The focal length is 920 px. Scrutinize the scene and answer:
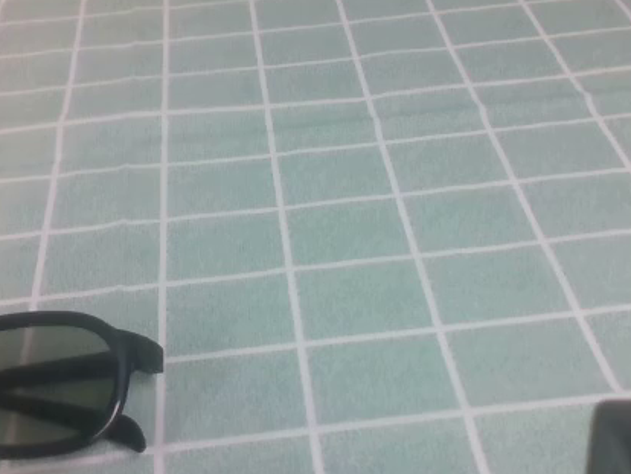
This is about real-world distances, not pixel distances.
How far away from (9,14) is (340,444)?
411 mm

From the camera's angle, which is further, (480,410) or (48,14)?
(48,14)

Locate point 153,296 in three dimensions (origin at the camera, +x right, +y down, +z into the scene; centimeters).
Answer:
(-6.9, 2.5, 39.1)

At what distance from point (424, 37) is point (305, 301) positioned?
239 millimetres

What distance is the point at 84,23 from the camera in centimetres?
59.4

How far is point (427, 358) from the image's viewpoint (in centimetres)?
35.6

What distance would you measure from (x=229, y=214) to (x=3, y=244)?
103 mm

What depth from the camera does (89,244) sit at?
16.51 inches

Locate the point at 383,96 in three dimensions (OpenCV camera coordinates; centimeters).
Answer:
(3.7, -7.6, 51.2)

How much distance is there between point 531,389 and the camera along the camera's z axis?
34.3 cm

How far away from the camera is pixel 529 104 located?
498mm

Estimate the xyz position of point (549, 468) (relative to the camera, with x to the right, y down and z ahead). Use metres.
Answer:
(0.080, 0.079, 0.313)

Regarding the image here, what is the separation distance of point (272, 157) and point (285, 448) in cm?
18.6

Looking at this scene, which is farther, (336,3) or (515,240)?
(336,3)

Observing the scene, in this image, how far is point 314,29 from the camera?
575mm

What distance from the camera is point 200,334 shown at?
14.60 inches

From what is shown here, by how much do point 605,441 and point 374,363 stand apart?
246 mm

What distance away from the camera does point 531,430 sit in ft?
1.073

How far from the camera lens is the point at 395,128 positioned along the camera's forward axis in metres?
0.485

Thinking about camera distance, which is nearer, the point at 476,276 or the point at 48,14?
the point at 476,276

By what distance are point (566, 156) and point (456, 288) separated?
4.48 inches
